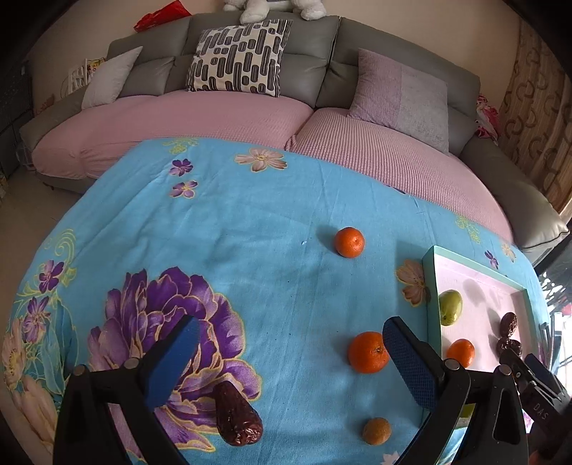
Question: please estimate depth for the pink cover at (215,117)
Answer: 46.6 centimeters from the camera.

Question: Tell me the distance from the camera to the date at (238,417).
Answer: Looks like 11.8 centimeters.

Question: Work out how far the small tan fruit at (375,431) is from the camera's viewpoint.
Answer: Roughly 12.4 centimeters.

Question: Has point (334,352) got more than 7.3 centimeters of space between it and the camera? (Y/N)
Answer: Y.

